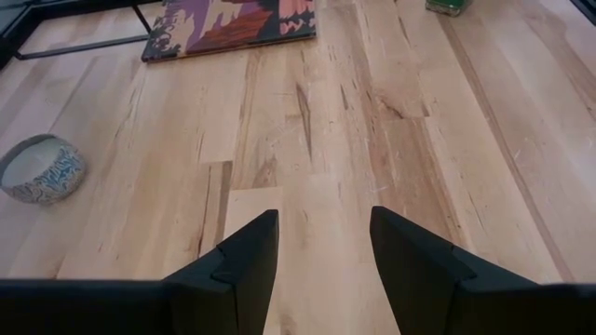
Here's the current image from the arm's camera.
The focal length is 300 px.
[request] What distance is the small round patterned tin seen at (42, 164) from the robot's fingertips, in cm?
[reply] 27.2
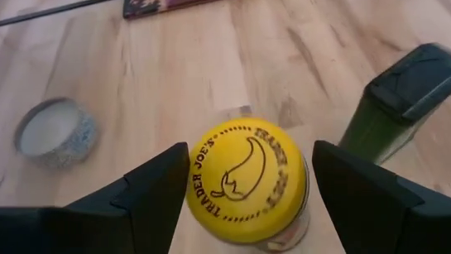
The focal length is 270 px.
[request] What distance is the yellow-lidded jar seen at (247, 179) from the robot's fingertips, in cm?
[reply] 1.5
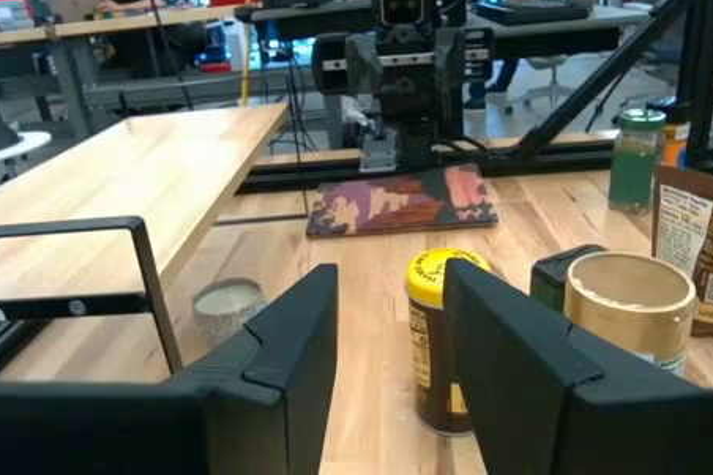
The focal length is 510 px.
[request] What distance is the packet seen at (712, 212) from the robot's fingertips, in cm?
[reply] 32.8
